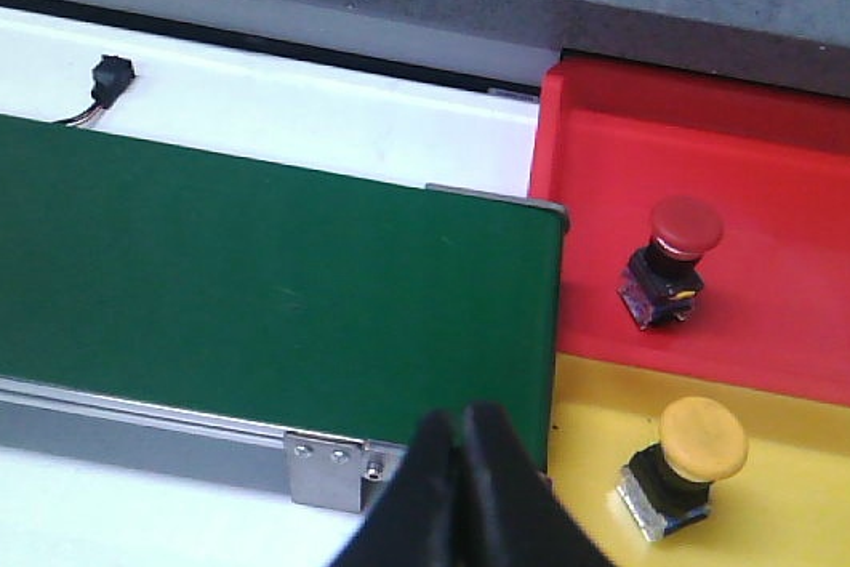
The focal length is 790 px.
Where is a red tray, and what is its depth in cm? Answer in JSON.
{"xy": [836, 300], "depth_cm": 48.9}
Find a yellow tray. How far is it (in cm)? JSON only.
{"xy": [833, 548], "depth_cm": 38.9}
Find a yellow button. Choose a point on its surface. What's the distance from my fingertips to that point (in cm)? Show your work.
Where the fingertips would meet: pixel (476, 470), depth ≈ 11.7 cm
Yellow button: pixel (705, 444), depth ≈ 33.6 cm
Forward = object depth - fingertip depth = 33.6 - 11.7 = 21.9 cm
Right of the fingertips ≈ 10.3 cm
Down from the fingertips ≈ 4.9 cm
Straight-line distance = sqrt(forward^2 + right^2 + down^2) = sqrt(21.9^2 + 10.3^2 + 4.9^2) = 24.7 cm
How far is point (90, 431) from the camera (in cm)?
39.3
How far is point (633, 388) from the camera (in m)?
0.42
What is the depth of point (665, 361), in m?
0.41
